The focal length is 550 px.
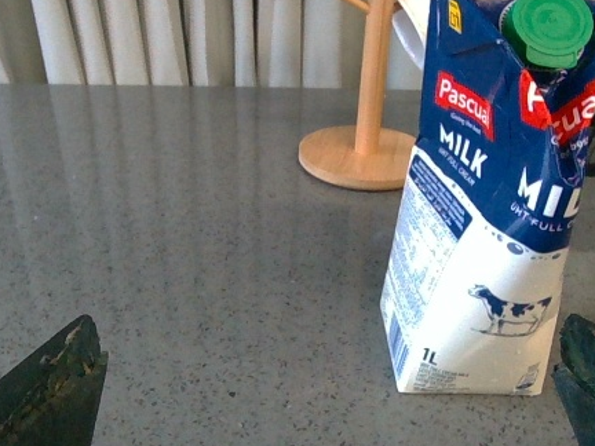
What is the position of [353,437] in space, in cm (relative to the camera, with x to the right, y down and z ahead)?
(2.6, 10.0, 26.0)

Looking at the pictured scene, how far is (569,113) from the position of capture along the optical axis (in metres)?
0.189

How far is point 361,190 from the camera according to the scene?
1.585 ft

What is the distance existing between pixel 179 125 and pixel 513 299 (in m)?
0.468

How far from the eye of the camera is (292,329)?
0.324 meters

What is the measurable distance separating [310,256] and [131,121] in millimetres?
335

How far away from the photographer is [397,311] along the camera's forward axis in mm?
291

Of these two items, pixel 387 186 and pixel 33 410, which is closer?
pixel 33 410

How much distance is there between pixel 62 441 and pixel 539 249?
177 millimetres

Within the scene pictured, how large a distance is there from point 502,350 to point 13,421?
0.219m

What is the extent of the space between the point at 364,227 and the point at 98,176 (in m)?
0.246

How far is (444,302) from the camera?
0.243 meters

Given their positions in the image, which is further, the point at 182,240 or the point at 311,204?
the point at 311,204

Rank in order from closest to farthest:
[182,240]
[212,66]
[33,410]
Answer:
[33,410] < [182,240] < [212,66]

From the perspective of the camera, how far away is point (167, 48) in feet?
2.299

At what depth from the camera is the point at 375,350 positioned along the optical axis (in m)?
0.312

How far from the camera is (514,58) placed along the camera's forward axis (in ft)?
0.632

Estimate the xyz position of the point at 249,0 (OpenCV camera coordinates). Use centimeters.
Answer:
(-5.9, -27.6, 67.2)

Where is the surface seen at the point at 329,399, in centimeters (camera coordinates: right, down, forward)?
(1.6, 8.9, 27.9)

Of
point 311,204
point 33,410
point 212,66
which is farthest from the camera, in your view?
point 212,66

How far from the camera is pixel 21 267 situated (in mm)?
367

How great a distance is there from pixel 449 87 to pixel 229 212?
248 millimetres
